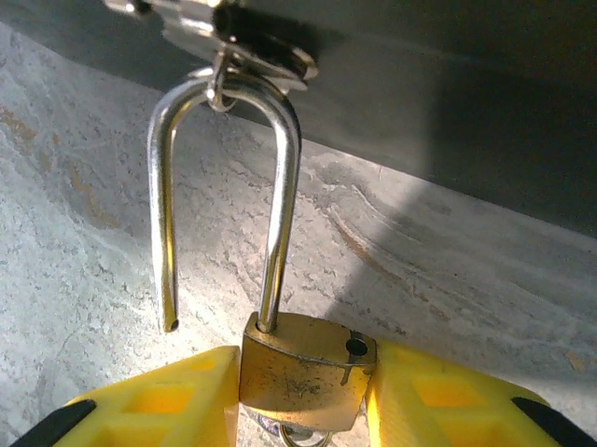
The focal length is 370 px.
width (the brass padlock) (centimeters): 3.0
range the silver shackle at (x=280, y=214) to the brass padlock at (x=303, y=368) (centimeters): 3.5
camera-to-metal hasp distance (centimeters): 5.7
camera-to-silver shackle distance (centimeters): 7.3
